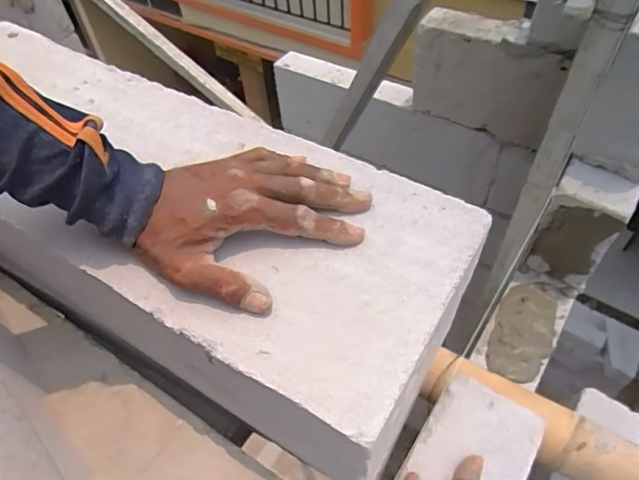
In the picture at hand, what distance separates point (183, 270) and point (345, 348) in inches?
4.57

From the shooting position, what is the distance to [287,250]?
14.18 inches

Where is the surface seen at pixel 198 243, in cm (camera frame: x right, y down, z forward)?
(-8.2, 0.2, 33.2)

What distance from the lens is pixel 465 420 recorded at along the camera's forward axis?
48.4 cm

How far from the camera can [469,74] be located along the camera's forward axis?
0.97 m

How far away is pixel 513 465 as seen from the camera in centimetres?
45.7

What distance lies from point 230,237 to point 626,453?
1.794 feet

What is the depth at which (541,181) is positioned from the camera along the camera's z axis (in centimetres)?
65.8

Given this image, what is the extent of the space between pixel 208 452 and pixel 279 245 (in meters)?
0.24

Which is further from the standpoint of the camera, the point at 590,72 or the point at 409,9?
the point at 409,9

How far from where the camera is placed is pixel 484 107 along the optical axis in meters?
1.01

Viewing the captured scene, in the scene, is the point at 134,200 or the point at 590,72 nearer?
the point at 134,200

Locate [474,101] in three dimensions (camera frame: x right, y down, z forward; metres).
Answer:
(0.324, -0.291, 1.020)

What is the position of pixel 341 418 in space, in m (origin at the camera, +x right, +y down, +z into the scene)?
(0.013, 0.105, 0.286)

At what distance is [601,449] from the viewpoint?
0.58 metres

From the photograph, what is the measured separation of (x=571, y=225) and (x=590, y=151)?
0.11m

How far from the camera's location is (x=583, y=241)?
28.56 inches

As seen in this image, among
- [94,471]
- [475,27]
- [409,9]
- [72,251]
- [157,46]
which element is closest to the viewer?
[72,251]

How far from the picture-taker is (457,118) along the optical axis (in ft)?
3.54

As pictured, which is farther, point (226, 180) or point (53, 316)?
point (53, 316)

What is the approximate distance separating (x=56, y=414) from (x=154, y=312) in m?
0.25

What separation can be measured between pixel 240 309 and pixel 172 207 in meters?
0.09

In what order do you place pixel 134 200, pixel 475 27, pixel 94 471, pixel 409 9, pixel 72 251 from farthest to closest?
pixel 475 27, pixel 409 9, pixel 94 471, pixel 72 251, pixel 134 200
